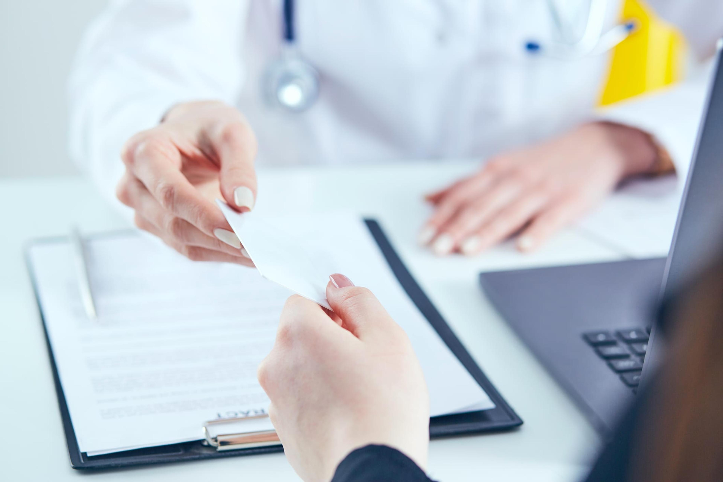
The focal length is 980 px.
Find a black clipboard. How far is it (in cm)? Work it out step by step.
Location: (203, 450)
Opposite edges: (66, 428), (474, 363)
Size in the image = √((474 − 66)² + (428 − 363)²) = 413 px
Physical size ≈ 22.5 cm
Depth = focal length × physical size / size in the image = 980 × 22.5 / 413 = 53.4 cm
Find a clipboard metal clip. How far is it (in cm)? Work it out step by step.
Location: (237, 436)
Opposite edges: (203, 434), (277, 436)
Size in the image = √((277 − 203)² + (436 − 434)²) = 74 px
Physical size ≈ 3.9 cm
Depth = focal length × physical size / size in the image = 980 × 3.9 / 74 = 51.6 cm
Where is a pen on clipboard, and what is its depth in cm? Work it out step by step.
Location: (82, 274)
Opposite edges: (73, 227), (92, 319)
Size in the image = √((92 − 73)² + (319 − 227)²) = 94 px
Physical size ≈ 6.2 cm
Depth = focal length × physical size / size in the image = 980 × 6.2 / 94 = 64.6 cm
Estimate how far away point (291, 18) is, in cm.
87.4
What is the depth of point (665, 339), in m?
0.408
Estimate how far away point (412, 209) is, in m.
0.818
